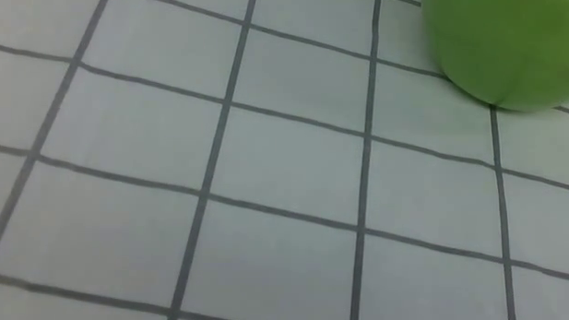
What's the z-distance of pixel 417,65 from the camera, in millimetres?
307 millimetres

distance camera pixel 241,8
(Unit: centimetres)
30.5 centimetres

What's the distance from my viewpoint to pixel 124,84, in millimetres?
267 millimetres

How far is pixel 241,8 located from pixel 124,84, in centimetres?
6.0 centimetres

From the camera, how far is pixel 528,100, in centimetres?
28.6 centimetres

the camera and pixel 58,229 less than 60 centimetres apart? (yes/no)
yes

